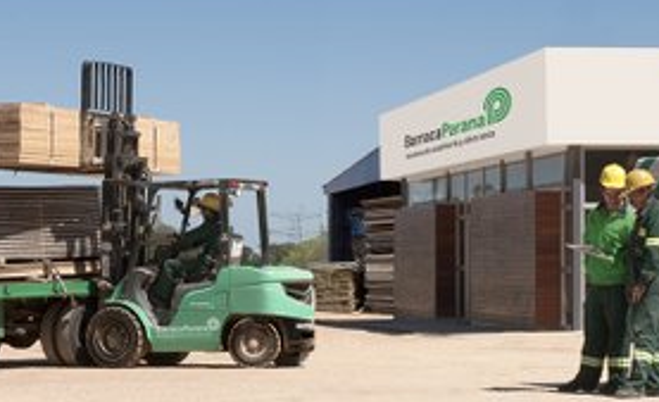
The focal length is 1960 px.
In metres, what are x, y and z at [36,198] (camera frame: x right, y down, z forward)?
(-3.55, -0.03, 23.79)

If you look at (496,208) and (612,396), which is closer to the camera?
(612,396)

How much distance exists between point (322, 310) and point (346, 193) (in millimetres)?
15661

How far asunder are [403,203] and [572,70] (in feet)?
49.9

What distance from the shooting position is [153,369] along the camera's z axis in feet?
75.6

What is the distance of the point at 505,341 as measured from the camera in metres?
31.6

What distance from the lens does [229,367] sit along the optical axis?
2342 cm

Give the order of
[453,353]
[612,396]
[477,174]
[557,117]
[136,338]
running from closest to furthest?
[612,396], [136,338], [453,353], [557,117], [477,174]

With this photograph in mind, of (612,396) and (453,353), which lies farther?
(453,353)

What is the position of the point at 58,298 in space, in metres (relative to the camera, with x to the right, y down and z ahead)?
(-3.31, 1.19, 23.99)

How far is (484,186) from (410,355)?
532 inches

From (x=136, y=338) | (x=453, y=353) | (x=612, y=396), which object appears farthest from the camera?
(x=453, y=353)

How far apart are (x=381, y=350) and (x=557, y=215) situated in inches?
258

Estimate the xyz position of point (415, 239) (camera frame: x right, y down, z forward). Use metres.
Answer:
(1.99, 0.88, 45.49)

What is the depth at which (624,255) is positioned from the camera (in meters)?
17.3

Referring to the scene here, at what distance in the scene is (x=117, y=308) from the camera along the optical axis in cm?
2311

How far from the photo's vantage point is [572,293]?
34387 mm

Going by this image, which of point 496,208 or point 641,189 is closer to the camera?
point 641,189

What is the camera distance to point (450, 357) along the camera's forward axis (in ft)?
87.2

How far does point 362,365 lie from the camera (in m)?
24.9

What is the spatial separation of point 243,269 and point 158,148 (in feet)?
10.9

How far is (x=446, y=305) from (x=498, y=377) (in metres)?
21.6

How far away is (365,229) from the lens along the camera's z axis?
171 feet
